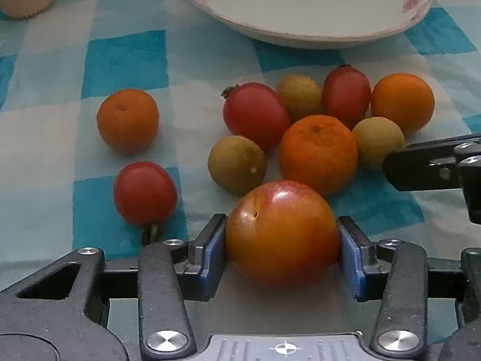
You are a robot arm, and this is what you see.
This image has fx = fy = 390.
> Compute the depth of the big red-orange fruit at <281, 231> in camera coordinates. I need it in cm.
Maybe 12.5 centimetres.
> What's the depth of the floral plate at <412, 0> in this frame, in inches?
Depth: 10.2 inches.
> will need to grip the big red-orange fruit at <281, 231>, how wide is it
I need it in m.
I'd say 0.039 metres.
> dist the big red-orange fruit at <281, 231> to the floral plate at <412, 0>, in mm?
~208 millimetres
